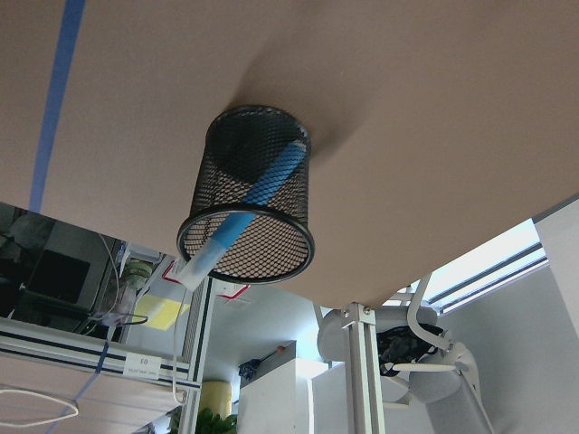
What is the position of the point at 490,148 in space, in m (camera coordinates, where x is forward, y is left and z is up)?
(0.328, -0.158, 0.053)

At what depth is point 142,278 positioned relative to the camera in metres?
1.811

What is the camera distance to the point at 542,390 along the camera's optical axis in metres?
1.558

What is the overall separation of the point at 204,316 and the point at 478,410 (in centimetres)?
105.2

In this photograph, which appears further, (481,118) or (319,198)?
(319,198)

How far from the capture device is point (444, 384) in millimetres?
1614

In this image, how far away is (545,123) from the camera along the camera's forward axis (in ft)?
1.001

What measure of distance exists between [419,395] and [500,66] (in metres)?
1.769

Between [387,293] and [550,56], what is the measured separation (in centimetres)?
33.0

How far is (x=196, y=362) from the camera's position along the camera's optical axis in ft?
3.413

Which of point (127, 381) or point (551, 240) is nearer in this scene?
point (127, 381)

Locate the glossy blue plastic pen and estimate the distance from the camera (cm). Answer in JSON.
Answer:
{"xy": [270, 177], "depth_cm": 27.4}

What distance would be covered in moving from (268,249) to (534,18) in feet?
0.748

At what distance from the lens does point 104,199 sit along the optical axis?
390 millimetres

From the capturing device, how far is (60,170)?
36.0 cm

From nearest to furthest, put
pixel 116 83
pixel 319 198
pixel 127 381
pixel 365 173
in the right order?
pixel 116 83 < pixel 365 173 < pixel 319 198 < pixel 127 381

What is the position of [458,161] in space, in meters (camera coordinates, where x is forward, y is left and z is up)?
(0.339, -0.137, 0.044)

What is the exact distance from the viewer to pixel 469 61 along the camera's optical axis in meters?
0.268

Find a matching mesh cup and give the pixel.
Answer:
(270, 247)
